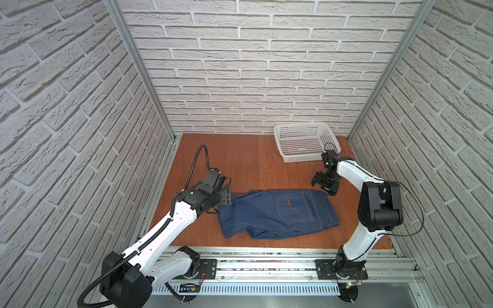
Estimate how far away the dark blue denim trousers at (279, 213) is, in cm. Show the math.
Real size ≈ 21.5 cm
Edges: (278, 189), (280, 237)
Size in the image = √((280 - 278)² + (237 - 189)²) = 48 px
Focal length ≈ 190 px
Depth = focal length × real size / size in the image = 190 × 21.5 / 48 = 85.1 cm
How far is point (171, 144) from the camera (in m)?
1.257
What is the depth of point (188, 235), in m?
0.840
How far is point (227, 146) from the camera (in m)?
1.200
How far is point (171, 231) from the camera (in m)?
0.468
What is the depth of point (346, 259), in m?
0.655
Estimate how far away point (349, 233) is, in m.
0.857
